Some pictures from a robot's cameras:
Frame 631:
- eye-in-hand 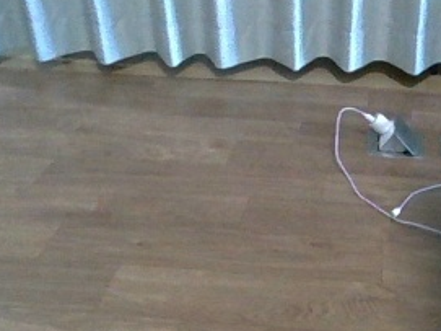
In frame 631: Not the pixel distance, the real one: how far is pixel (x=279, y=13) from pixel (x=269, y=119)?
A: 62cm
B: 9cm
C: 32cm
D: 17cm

C

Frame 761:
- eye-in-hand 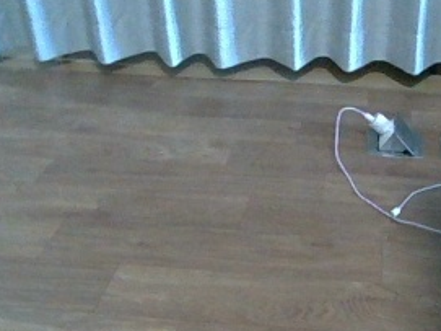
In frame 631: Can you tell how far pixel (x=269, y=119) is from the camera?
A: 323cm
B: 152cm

B

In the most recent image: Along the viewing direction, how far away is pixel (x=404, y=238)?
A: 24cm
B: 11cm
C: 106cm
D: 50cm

C

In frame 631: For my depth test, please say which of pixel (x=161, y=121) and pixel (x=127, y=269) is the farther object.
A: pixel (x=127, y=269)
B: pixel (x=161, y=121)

B

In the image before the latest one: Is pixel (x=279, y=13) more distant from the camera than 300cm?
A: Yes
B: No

B

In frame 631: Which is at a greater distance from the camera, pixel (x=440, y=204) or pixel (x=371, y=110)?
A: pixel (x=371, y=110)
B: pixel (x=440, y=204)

A

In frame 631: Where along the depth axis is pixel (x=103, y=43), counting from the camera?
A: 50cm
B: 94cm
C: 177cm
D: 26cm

C

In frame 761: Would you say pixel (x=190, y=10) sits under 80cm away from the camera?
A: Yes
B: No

B

